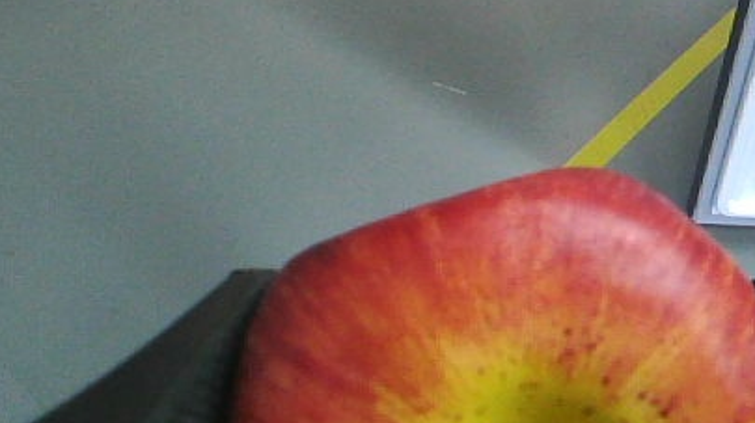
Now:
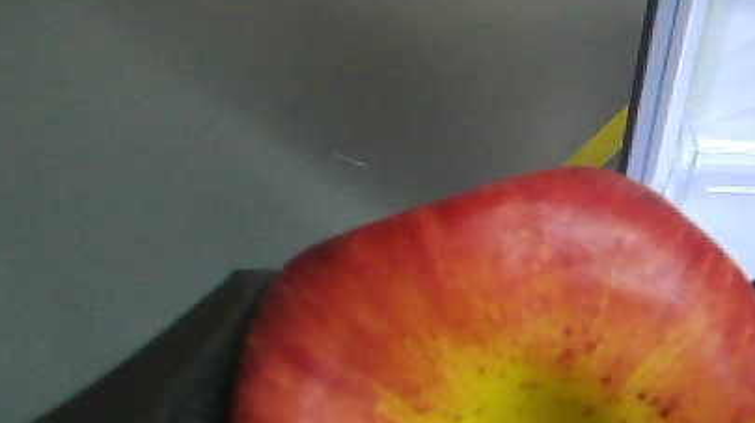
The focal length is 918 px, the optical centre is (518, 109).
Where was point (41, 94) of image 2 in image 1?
[162, 32]
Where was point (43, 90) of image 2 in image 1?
[163, 28]
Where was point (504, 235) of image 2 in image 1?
moved
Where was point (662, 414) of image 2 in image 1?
moved
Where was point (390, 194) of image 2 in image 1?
[488, 116]
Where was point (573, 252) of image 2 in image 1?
moved
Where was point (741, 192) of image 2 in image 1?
out of view
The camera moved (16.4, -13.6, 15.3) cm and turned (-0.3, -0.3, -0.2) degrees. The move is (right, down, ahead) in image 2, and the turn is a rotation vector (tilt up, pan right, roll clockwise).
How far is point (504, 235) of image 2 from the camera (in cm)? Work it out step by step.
In image 1: it moved, so can't triangulate
Depth: about 9.8 cm
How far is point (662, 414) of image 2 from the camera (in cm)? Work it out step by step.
In image 1: it moved, so can't triangulate
Depth: about 9.4 cm
